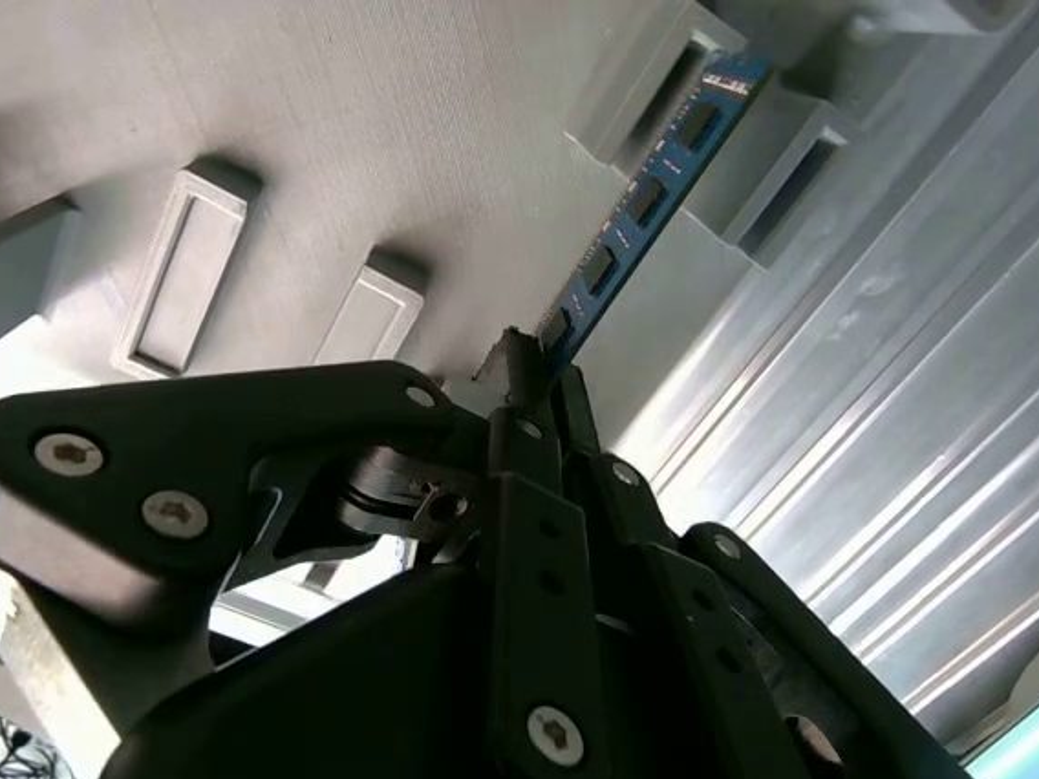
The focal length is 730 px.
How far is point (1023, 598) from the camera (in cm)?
26.4
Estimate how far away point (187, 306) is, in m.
0.19
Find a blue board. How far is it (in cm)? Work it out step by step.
Pixel: (730, 81)
Opposite edges: (545, 356), (745, 56)
Apparent span = sqrt((745 - 545)^2 + (356 - 56)^2) = 361 px
True span ≈ 6.9 cm
Distance from the camera = focal length * true span / apparent span = 730 * 6.9 / 361 = 14.0 cm
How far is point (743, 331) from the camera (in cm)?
20.8
